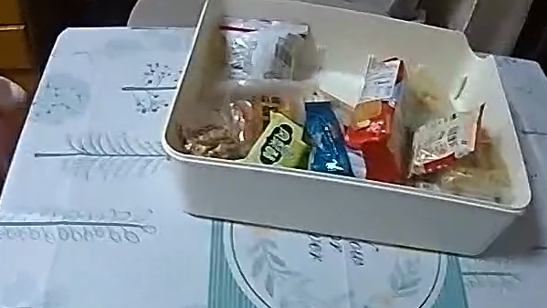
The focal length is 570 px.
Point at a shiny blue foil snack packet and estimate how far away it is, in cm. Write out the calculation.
Pixel: (324, 132)
Endpoints: (323, 102), (331, 173)
Size in pixels = √((331 - 323)² + (173 - 102)²) = 71 px
True size ≈ 6.3 cm
Distance from the camera = focal length · true size / size in pixels = 570 · 6.3 / 71 = 50.6 cm
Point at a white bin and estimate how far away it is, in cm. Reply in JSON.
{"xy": [310, 202], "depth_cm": 47.4}
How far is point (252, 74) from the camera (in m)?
0.572
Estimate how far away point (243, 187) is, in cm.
47.2
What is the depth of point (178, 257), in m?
0.500
